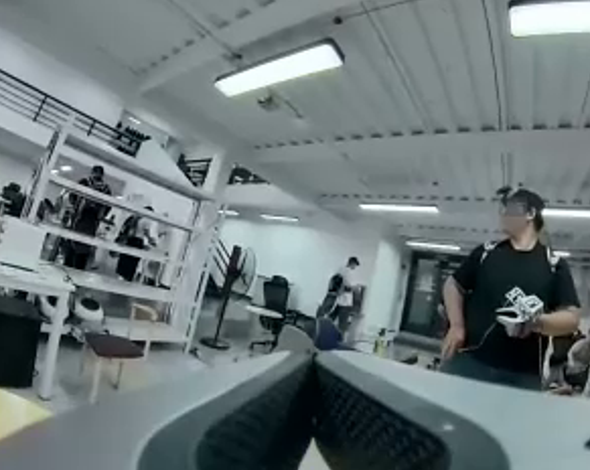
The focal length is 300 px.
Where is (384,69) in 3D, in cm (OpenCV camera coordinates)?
(73.6, -136.3, 223.4)

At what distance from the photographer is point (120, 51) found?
265.4 cm

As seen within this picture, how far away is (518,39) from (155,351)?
4.325 meters

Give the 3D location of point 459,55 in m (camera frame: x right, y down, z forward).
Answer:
(1.218, -1.316, 1.847)

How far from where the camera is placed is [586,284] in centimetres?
397.1

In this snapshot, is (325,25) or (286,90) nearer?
(325,25)

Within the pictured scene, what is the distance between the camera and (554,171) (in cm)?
293.6

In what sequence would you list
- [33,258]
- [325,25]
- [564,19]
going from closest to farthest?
1. [564,19]
2. [33,258]
3. [325,25]

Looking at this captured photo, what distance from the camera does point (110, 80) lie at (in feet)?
9.515

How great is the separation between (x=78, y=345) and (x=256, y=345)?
2.639 m

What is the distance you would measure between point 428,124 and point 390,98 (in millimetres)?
575

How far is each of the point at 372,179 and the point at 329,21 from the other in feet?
9.733

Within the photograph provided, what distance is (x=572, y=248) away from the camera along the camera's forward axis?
4058 mm

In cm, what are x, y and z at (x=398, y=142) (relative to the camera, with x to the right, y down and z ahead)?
(117.9, -104.4, 324.5)

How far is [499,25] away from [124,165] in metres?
3.557

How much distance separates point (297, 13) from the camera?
65.18 inches

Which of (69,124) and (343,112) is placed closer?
(69,124)

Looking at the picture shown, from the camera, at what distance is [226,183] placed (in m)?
4.297

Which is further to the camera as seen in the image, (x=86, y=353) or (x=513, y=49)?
(x=86, y=353)

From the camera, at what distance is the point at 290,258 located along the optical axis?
18.479ft

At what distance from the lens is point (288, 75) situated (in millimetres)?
2026

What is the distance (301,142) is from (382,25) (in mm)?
2338

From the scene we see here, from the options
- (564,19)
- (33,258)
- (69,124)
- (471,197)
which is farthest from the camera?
(471,197)
